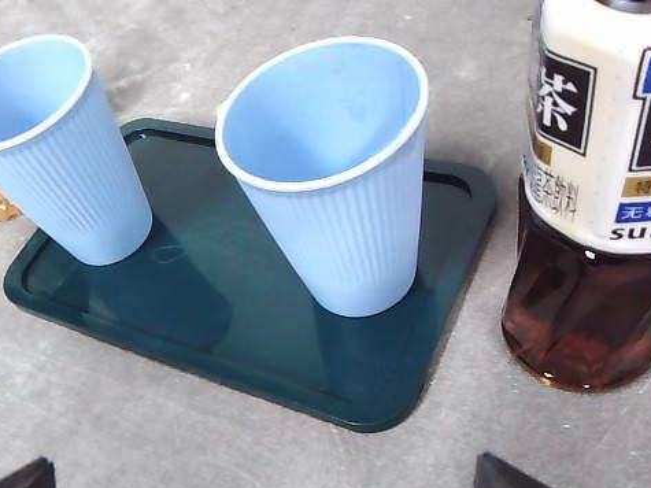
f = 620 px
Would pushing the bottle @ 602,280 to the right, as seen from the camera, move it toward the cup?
no
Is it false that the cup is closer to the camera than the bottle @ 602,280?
yes
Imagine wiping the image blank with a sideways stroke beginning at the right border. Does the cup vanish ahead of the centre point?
no
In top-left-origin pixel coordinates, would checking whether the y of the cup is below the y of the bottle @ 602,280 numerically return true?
yes
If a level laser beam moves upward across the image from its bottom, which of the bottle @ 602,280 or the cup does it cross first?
the bottle
